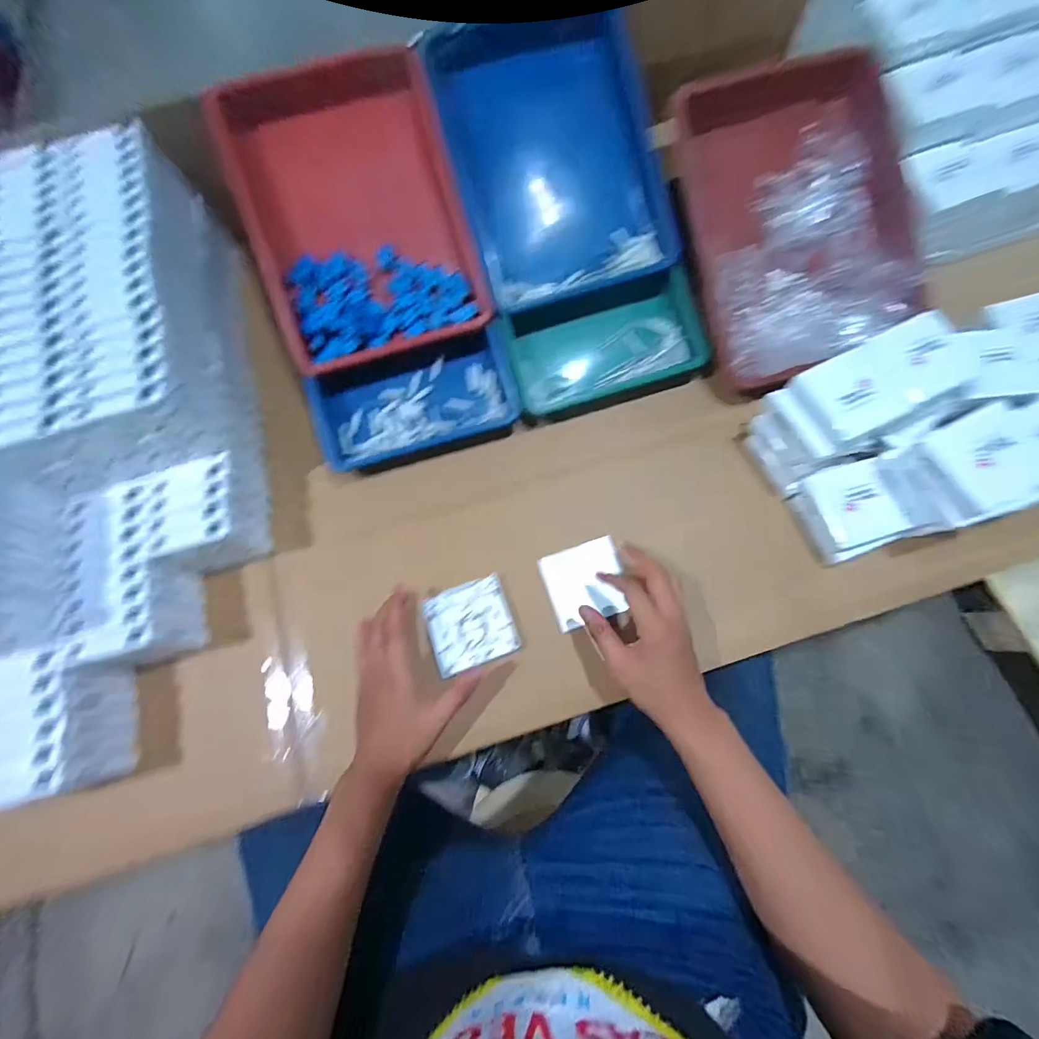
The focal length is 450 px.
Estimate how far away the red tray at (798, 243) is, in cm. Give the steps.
Edge pixels: (766, 63), (825, 360)
True size ≈ 35.7 cm
Apparent size = √((825 - 766)² + (360 - 63)²) = 303 px
Distance = focal length × true size / apparent size = 450 × 35.7 / 303 = 53.0 cm
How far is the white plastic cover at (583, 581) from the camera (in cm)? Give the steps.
Edge pixels: (548, 595), (623, 570)
True size ≈ 9.0 cm
Apparent size = √((623 - 548)² + (595 - 570)²) = 79 px
Distance = focal length × true size / apparent size = 450 × 9.0 / 79 = 51.3 cm
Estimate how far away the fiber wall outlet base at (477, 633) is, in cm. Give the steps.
Edge pixels: (428, 641), (511, 611)
True size ≈ 9.8 cm
Apparent size = √((511 - 428)² + (641 - 611)²) = 88 px
Distance = focal length × true size / apparent size = 450 × 9.8 / 88 = 50.1 cm
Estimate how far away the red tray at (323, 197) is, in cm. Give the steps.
Edge pixels: (304, 65), (391, 354)
True size ≈ 35.7 cm
Apparent size = √((391 - 304)² + (354 - 65)²) = 302 px
Distance = focal length × true size / apparent size = 450 × 35.7 / 302 = 53.2 cm
